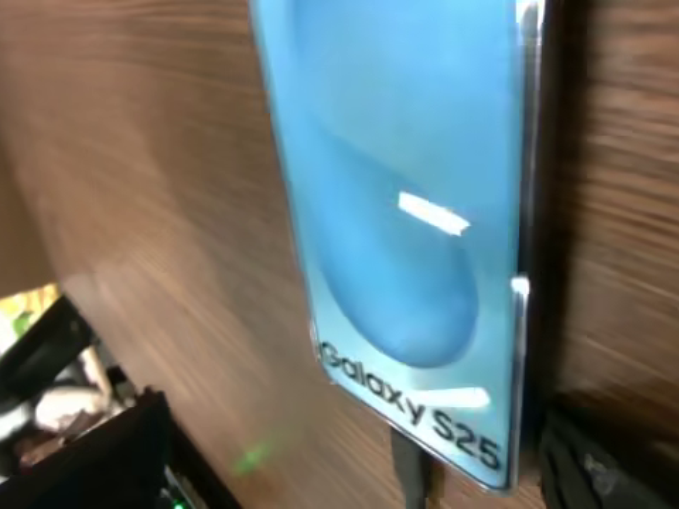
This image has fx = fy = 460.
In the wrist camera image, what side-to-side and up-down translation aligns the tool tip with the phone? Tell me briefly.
To face the phone head-on, the hand should translate 0.3 inches right and 2.6 inches up.

